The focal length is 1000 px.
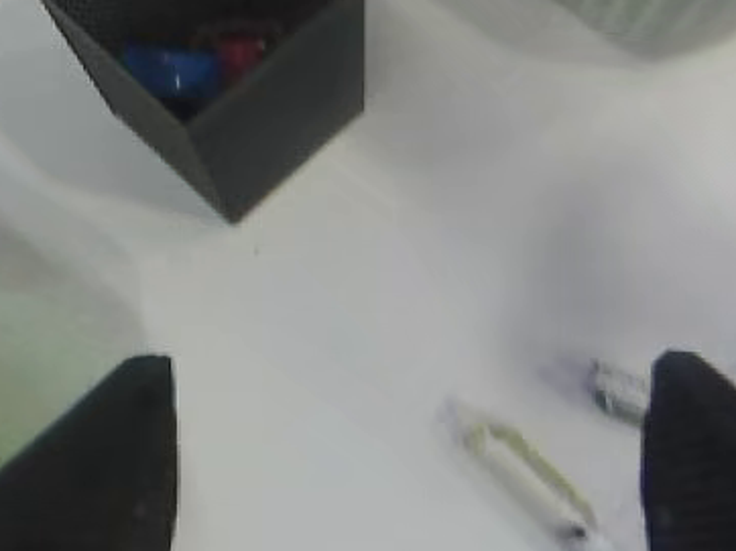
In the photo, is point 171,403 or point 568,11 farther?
point 568,11

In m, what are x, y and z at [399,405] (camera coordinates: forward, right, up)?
(0.364, 0.011, -0.046)

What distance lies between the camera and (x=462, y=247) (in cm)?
37.8

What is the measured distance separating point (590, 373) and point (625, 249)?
0.164 feet

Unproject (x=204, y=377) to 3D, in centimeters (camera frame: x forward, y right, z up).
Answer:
(36.6, -5.8, -3.6)

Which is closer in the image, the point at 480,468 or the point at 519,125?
the point at 480,468

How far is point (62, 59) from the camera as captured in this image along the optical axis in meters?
0.40

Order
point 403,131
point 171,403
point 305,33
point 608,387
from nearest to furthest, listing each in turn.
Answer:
point 171,403 → point 305,33 → point 608,387 → point 403,131

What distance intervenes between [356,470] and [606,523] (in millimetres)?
87

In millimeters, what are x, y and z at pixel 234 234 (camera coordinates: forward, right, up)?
(379, -50, 15)

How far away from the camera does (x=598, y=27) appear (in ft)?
1.26

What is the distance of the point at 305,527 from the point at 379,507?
0.03 meters

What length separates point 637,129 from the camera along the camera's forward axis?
39.0 cm

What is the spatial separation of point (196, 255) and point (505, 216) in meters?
0.12

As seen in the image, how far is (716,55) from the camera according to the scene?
1.307 feet

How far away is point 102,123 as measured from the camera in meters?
0.39

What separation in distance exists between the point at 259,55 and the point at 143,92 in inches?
4.29

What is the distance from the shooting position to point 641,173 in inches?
15.18

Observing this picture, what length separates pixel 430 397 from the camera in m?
0.36

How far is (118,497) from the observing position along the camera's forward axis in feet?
0.33

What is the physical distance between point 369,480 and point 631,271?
0.405ft

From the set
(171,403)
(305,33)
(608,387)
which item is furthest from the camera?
(608,387)
